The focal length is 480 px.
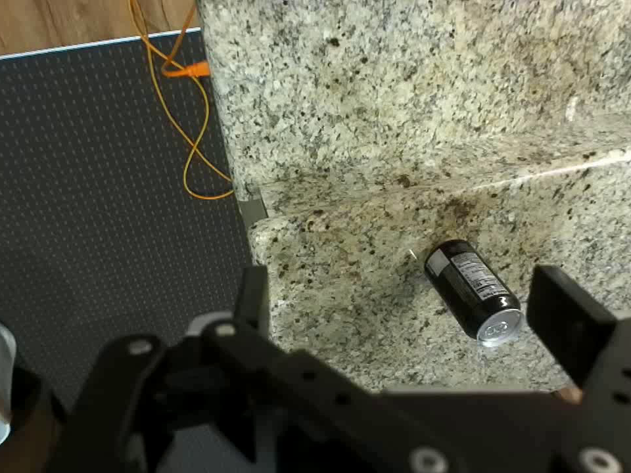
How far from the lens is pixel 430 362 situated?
721mm

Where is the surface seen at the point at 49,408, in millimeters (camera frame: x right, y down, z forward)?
(-983, 639, 1777)

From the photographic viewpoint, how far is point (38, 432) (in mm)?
1682

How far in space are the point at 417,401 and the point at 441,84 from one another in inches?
21.63

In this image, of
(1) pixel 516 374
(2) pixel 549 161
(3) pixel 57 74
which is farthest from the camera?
(3) pixel 57 74

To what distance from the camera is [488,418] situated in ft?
0.292

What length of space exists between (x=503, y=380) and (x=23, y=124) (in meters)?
1.273

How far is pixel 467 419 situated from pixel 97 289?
5.558 feet

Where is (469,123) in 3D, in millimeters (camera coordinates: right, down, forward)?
(201, -148, 630)

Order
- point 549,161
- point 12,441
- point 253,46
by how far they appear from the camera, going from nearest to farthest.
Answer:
point 253,46 < point 549,161 < point 12,441

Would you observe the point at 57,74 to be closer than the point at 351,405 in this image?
No

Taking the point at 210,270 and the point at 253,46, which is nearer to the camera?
the point at 253,46

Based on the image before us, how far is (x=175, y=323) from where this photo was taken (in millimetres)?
1782

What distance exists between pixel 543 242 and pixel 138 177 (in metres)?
1.139

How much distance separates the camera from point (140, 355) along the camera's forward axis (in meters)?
0.103

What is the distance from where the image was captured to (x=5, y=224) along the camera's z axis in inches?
54.36

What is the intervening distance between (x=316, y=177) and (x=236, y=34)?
19.2 cm

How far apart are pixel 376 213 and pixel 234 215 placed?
1.102 metres

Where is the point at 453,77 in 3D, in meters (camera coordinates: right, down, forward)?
(0.167, -0.192, 0.583)

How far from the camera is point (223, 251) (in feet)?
5.397

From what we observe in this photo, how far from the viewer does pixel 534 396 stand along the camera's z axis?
0.097m

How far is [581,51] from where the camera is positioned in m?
0.614
